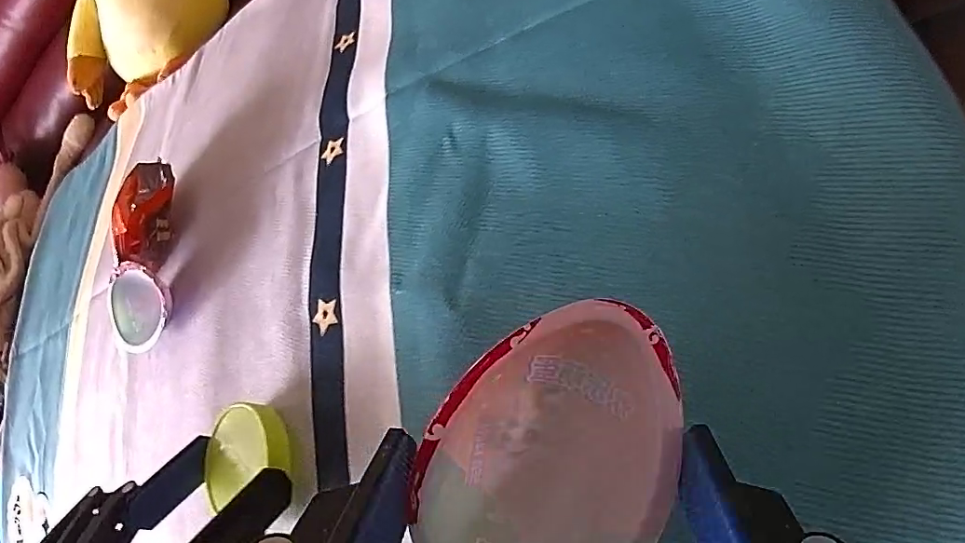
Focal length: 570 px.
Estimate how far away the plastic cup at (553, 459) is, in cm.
11.9
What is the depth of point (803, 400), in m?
0.137
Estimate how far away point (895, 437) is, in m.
0.122
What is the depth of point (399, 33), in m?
0.276
